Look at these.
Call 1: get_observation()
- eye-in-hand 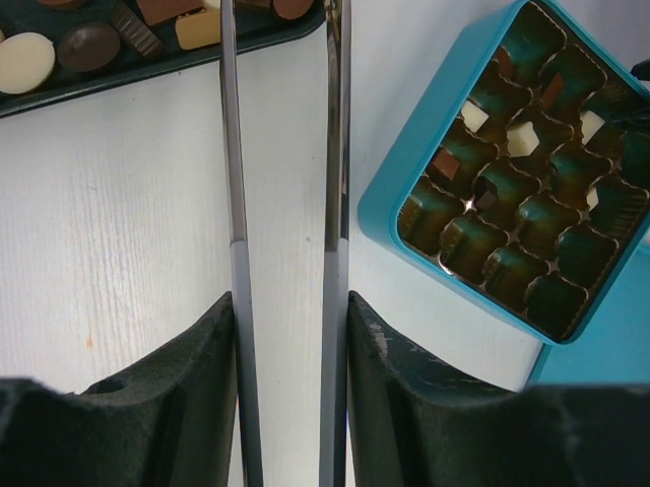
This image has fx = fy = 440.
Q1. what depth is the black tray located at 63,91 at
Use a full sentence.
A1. The depth of the black tray located at 63,91 is 24 cm.

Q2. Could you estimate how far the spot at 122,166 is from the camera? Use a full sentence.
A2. The picture puts the spot at 122,166 at a depth of 28 cm.

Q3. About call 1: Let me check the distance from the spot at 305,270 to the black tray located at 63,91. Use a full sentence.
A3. The distance of the spot at 305,270 from the black tray located at 63,91 is about 19 cm.

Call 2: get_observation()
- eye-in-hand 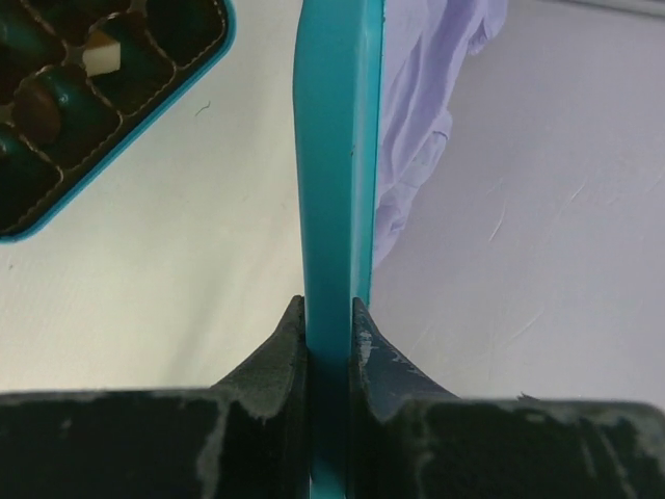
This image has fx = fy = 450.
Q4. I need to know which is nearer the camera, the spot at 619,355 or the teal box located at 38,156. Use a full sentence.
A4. Of the teal box located at 38,156 and the spot at 619,355, the one nearer the lens is the teal box located at 38,156.

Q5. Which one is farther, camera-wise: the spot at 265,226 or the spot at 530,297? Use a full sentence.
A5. Of the spot at 265,226 and the spot at 530,297, the one with the larger depth is the spot at 530,297.

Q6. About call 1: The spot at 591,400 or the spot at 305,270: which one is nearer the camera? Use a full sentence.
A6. Of the spot at 305,270 and the spot at 591,400, the one nearer the lens is the spot at 591,400.

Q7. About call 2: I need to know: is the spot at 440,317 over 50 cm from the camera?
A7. yes

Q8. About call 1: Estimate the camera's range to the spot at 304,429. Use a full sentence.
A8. The spot at 304,429 is at a depth of 34 cm.

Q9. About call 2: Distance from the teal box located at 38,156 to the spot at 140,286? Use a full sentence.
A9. The spot at 140,286 and the teal box located at 38,156 are 16 cm apart.

